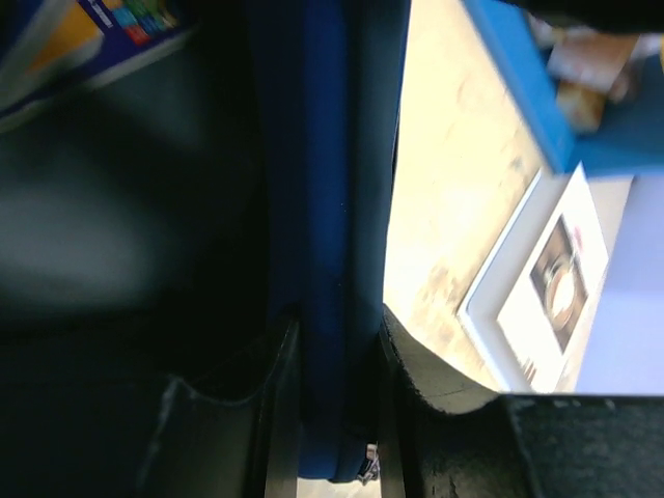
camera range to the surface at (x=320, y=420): 11.9 cm
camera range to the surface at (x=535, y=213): 43.3 cm
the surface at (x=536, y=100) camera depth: 44.4 cm
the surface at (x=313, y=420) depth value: 11.9 cm
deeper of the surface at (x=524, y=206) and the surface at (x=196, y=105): The surface at (x=524, y=206)
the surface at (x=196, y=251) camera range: 18.5 cm
